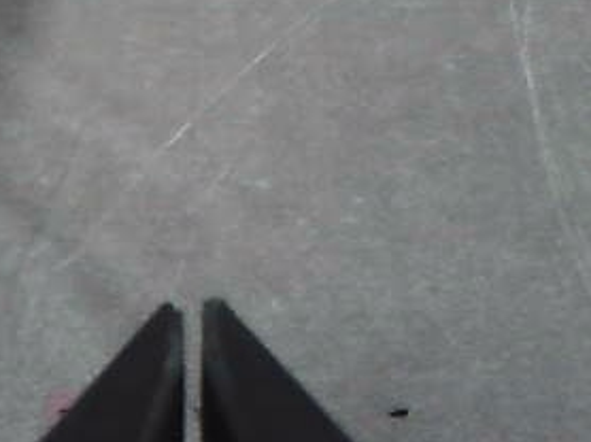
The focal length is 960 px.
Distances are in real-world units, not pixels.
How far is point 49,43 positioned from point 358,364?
0.203m

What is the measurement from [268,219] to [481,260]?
6.6 centimetres

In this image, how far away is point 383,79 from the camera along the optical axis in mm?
380

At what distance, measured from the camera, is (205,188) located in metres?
0.324

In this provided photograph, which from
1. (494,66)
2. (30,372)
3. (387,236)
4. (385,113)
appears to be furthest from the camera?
(494,66)

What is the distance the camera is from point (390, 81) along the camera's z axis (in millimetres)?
378

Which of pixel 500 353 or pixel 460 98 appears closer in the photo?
pixel 500 353

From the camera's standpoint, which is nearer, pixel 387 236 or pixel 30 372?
pixel 30 372

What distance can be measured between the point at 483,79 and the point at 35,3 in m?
0.198

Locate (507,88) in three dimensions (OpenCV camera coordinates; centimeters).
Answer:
(8.1, -5.2, 37.9)

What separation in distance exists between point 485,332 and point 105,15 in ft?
0.726

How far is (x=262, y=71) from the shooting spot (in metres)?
0.381

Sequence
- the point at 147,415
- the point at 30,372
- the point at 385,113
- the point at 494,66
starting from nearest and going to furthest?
the point at 147,415 < the point at 30,372 < the point at 385,113 < the point at 494,66

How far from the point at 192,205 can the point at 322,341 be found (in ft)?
0.225

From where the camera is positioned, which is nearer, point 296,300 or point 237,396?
point 237,396

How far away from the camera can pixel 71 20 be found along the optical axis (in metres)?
0.405

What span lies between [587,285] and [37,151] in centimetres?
18.5

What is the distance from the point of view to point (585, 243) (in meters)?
0.313

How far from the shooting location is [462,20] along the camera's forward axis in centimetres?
41.8

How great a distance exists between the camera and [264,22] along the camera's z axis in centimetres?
41.0

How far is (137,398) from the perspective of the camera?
0.313 feet

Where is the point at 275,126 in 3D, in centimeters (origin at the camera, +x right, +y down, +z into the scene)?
(-0.7, -3.5, 35.2)

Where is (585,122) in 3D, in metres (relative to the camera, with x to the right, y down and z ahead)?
(0.105, -0.037, 0.364)
